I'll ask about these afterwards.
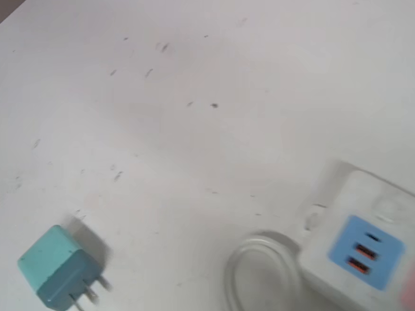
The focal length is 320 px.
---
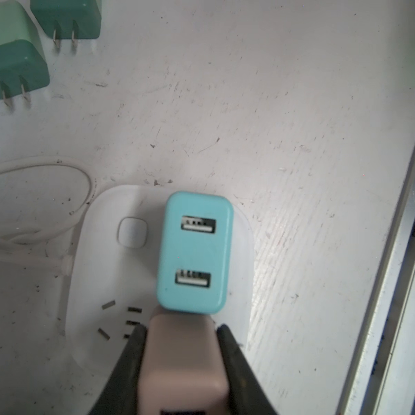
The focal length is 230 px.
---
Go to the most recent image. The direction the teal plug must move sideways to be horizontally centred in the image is right.
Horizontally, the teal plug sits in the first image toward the left.
